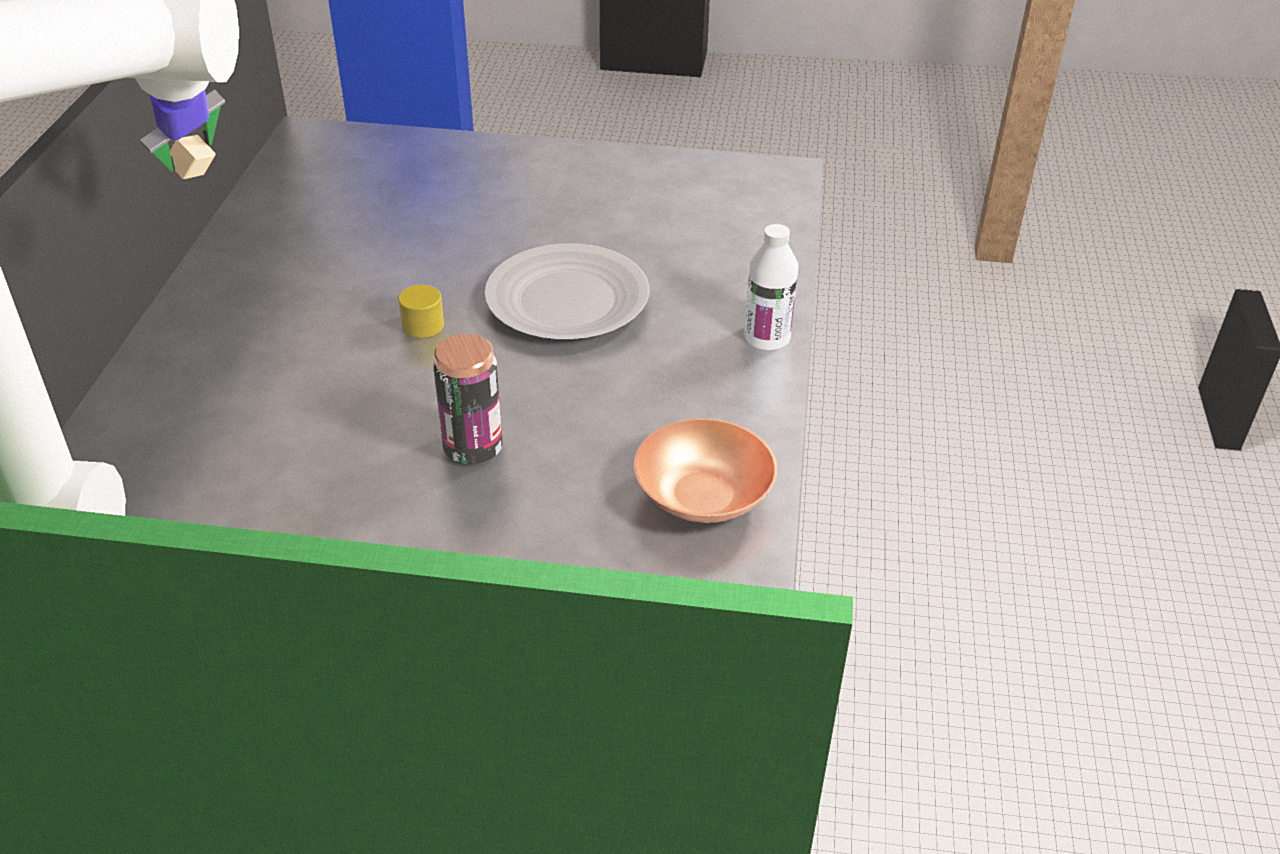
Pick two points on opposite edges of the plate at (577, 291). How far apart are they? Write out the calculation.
Real size ≈ 21.6 cm
Opposite edges: (485, 291), (648, 291)
Size in pixels = 648 - 485 = 163 px
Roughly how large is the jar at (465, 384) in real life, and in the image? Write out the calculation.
Real size ≈ 15.2 cm
Opposite edges: (462, 334), (472, 463)
Size in pixels = √((472 - 462)² + (463 - 334)²) = 129 px
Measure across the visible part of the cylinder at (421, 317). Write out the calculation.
Real size ≈ 6.9 cm
Opposite edges: (418, 285), (424, 337)
Size in pixels = √((424 - 418)² + (337 - 285)²) = 52 px
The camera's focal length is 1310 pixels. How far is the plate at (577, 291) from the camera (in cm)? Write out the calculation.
Distance from the camera = focal length · real size / size in pixels = 1310 · 21.6 / 163 = 173.6 cm
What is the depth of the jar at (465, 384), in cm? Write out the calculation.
Distance from the camera = focal length · real size / size in pixels = 1310 · 15.2 / 129 = 154.4 cm
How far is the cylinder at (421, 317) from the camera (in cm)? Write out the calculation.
Distance from the camera = focal length · real size / size in pixels = 1310 · 6.9 / 52 = 173.8 cm
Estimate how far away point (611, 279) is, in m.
1.779
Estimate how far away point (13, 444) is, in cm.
107.2
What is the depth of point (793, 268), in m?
1.612
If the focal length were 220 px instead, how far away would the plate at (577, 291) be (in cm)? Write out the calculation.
Distance from the camera = focal length · real size / size in pixels = 220 · 21.6 / 163 = 29.2 cm
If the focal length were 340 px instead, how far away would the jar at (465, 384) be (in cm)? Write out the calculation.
Distance from the camera = focal length · real size / size in pixels = 340 · 15.2 / 129 = 40.1 cm
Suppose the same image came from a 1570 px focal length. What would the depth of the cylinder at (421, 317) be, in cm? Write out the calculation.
Distance from the camera = focal length · real size / size in pixels = 1570 · 6.9 / 52 = 208.3 cm
